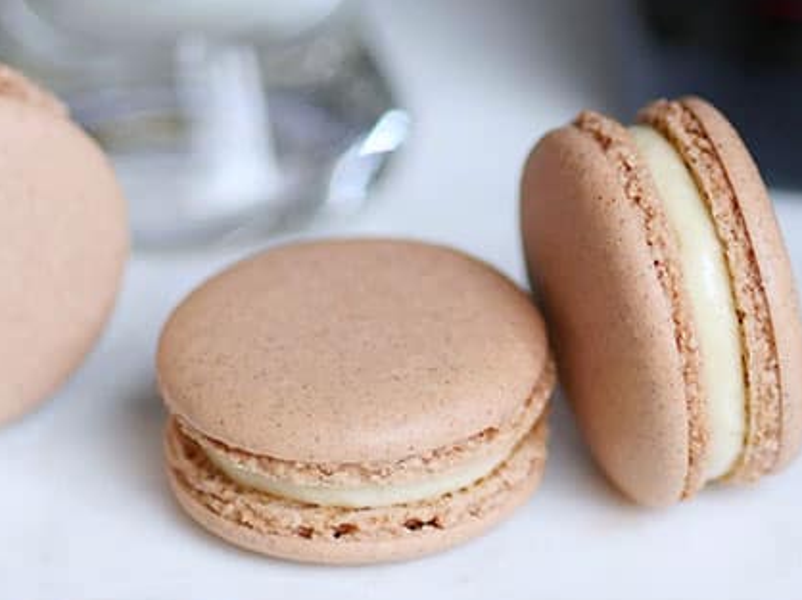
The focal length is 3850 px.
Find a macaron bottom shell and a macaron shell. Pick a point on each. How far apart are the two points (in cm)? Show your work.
Macaron bottom shell: at (350, 526), depth ~ 45.0 cm
Macaron shell: at (353, 355), depth ~ 45.3 cm
Difference in the image plane ~ 2.0 cm
Depth difference = 45.3 - 45.0 = 0.3 cm
Distance = sqrt(difference in the image plane**2 + depth difference**2) = sqrt(2.0**2 + 0.3**2) = 2.0 cm
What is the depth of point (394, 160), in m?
0.55
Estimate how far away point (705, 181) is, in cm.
45.1
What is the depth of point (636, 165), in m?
0.45
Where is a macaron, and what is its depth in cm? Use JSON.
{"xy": [666, 298], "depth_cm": 44.3}
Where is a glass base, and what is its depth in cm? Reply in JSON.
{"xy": [206, 60], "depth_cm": 55.2}
